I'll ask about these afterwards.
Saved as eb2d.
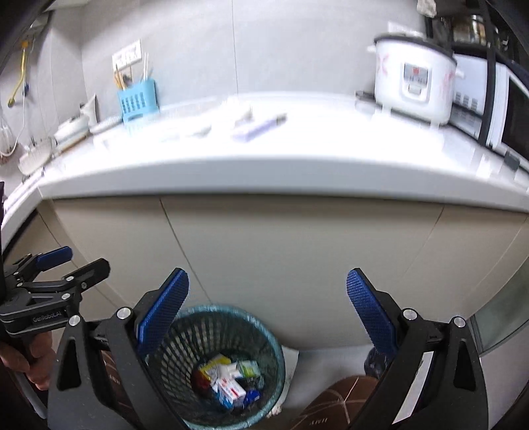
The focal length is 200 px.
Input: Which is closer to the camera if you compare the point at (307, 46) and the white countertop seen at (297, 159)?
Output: white countertop seen at (297, 159)
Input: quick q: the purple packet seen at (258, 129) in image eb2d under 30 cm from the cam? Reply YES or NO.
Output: YES.
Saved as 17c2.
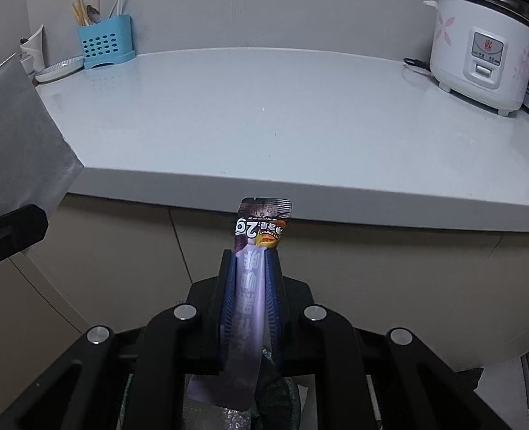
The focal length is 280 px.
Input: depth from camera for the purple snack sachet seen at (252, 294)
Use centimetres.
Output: 11.9
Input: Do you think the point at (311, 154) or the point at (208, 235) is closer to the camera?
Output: point at (311, 154)
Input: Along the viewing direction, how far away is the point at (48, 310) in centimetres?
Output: 53.3
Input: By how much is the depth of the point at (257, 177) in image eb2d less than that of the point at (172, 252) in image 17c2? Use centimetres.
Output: 14.1
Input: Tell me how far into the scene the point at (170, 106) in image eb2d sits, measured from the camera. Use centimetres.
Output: 62.5
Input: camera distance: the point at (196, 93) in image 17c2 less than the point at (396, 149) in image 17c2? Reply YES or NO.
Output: NO.
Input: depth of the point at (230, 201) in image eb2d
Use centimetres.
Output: 23.1
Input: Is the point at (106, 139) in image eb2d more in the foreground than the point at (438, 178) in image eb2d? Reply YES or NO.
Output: NO.
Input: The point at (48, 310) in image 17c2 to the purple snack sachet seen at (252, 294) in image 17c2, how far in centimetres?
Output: 71.6
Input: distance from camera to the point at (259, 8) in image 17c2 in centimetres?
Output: 53.7
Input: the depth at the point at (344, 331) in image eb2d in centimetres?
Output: 49.0
